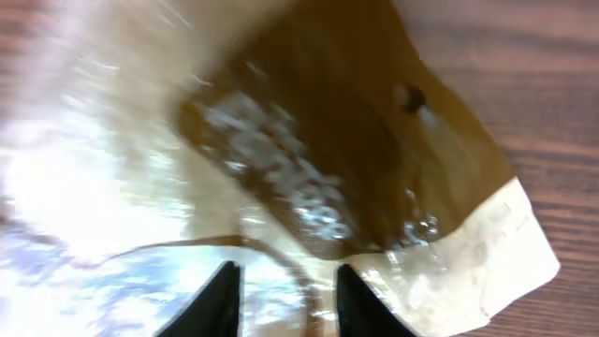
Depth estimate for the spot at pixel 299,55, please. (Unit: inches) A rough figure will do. about 3 inches
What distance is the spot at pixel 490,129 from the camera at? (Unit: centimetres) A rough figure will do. about 8 centimetres
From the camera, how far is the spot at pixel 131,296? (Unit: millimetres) about 114 millimetres
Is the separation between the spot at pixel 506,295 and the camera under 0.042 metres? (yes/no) no
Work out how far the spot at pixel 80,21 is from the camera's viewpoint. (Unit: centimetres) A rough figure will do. about 8 centimetres
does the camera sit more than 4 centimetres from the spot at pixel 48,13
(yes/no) yes
